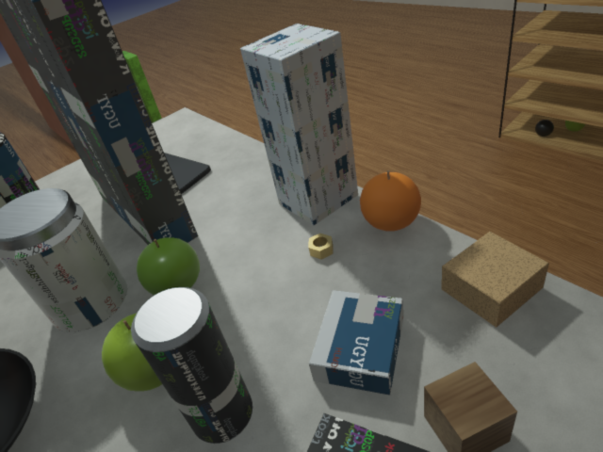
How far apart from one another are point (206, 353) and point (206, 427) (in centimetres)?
8.0

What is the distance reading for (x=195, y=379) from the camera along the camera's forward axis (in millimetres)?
314

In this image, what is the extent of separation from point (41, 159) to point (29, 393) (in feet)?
8.002

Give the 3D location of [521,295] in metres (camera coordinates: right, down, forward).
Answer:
(0.195, 0.061, 0.411)

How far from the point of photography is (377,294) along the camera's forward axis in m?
0.464

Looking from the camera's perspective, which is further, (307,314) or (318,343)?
(307,314)

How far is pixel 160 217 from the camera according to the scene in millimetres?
537

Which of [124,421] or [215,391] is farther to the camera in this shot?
[124,421]

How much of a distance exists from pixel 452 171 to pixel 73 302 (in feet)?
5.251

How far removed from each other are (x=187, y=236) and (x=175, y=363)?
28.9cm

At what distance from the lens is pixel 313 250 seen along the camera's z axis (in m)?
0.512

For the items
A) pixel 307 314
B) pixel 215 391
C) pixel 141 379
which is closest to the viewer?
pixel 215 391

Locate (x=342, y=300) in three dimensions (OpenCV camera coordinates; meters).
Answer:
(0.038, 0.069, 0.430)

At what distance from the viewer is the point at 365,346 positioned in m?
0.389

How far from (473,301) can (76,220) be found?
0.379 meters

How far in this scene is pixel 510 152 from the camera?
1845mm

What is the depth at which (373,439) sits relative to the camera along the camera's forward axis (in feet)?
1.104

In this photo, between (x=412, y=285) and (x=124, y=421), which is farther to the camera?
(x=412, y=285)

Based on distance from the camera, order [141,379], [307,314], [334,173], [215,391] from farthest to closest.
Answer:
[334,173]
[307,314]
[141,379]
[215,391]

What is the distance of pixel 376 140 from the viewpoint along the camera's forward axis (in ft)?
6.820

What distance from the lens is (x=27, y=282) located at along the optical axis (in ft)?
1.441

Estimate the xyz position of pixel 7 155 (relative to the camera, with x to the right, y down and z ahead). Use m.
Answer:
(-0.407, -0.097, 0.643)

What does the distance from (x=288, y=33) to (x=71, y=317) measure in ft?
1.210
